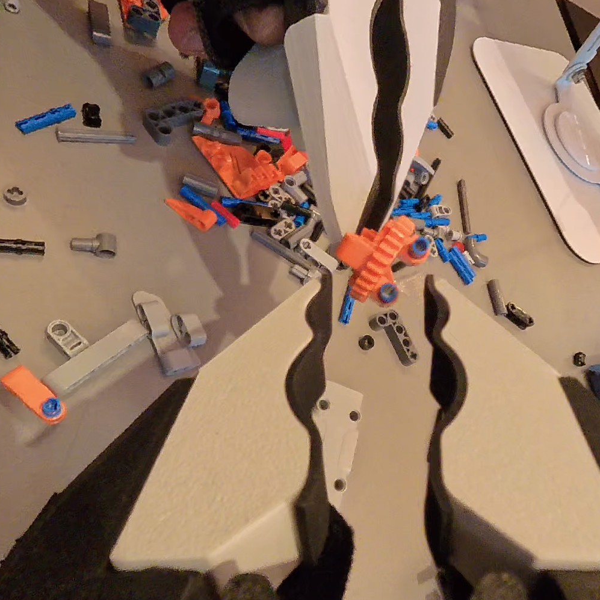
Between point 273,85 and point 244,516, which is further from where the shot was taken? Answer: Point 273,85.
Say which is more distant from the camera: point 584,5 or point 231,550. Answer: Point 584,5.
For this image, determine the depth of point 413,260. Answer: 177 millimeters.
